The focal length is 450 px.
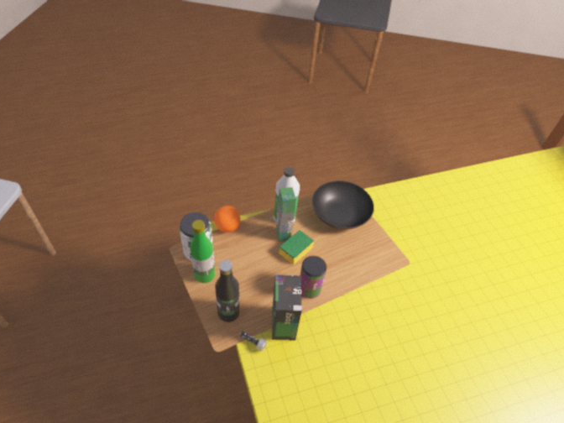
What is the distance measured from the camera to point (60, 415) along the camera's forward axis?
5.375 feet

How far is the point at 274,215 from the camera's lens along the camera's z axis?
1410mm

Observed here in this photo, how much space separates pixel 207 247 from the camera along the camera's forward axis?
1149 mm

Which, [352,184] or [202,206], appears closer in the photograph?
[352,184]

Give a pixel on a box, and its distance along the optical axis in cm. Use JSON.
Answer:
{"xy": [286, 307], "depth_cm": 104.2}

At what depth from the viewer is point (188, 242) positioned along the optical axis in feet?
4.015

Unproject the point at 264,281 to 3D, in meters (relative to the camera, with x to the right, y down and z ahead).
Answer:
(-0.049, 0.199, 1.275)

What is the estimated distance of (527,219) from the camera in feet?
4.879

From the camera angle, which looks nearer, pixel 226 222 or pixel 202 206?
pixel 226 222

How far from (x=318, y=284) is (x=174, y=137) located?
5.727ft

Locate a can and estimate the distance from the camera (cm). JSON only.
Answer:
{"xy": [312, 276], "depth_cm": 115.8}

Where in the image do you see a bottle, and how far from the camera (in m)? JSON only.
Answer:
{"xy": [227, 293], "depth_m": 1.077}

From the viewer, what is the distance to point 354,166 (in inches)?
101.52

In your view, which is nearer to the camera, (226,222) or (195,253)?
(195,253)

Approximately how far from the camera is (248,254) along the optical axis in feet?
4.360

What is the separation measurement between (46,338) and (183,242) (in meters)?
1.010

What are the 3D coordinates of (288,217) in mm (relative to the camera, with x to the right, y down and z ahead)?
(18, 18, 1282)

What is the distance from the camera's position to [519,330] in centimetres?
123.6

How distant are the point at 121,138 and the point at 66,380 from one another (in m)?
1.413

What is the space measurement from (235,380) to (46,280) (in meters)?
0.977
